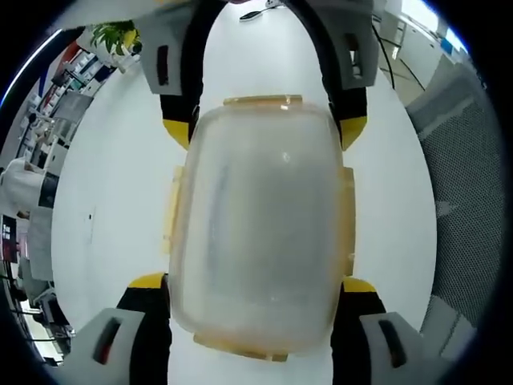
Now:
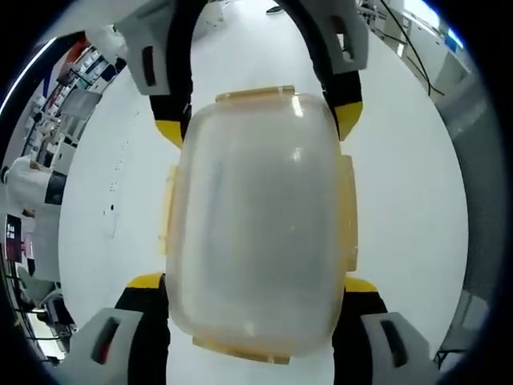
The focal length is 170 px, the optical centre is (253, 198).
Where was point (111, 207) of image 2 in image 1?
[90, 215]
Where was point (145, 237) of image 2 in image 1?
[110, 243]
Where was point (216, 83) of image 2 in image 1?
hidden
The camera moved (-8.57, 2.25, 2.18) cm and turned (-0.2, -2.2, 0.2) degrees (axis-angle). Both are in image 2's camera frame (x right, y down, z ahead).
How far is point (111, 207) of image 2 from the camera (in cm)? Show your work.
Same point in image 1: (90, 215)
Lens distortion: too large to triangulate
Estimated depth: about 22.6 cm
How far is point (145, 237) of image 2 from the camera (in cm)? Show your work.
Same point in image 1: (110, 243)
Lens distortion: too large to triangulate
Estimated depth: about 18.9 cm
